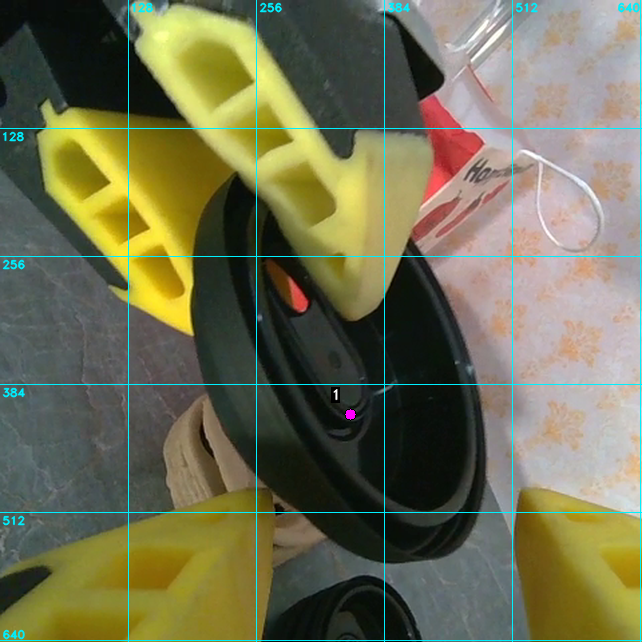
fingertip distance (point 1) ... 3.2 cm
